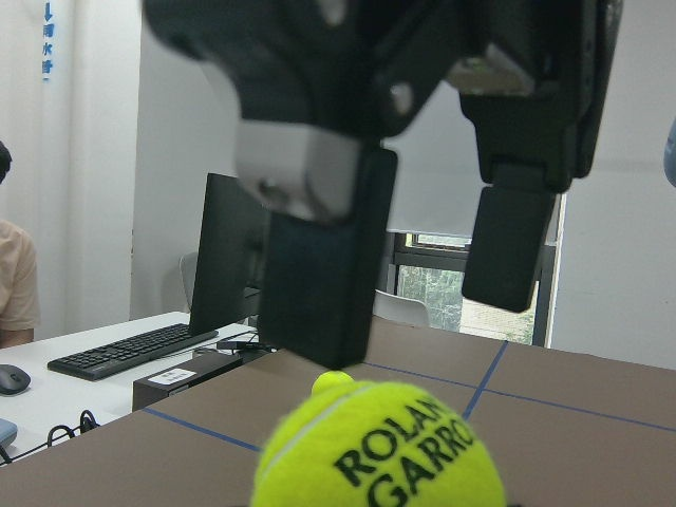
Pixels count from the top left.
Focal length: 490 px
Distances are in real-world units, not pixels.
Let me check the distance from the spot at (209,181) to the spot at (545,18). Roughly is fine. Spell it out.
Eighty-five centimetres.
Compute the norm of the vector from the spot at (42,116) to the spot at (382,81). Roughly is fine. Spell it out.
Two hundred fifty-four centimetres.
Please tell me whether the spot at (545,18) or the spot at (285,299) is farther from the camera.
The spot at (545,18).
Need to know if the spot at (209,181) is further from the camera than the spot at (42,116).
No.
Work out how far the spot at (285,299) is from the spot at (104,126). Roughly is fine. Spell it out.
Two hundred forty-one centimetres.
